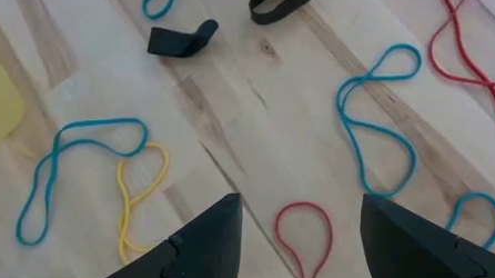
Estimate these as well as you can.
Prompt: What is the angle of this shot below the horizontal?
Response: 73 degrees

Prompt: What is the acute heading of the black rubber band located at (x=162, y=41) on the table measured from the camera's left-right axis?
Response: 1 degree

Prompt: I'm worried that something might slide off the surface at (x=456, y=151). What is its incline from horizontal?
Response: 0 degrees

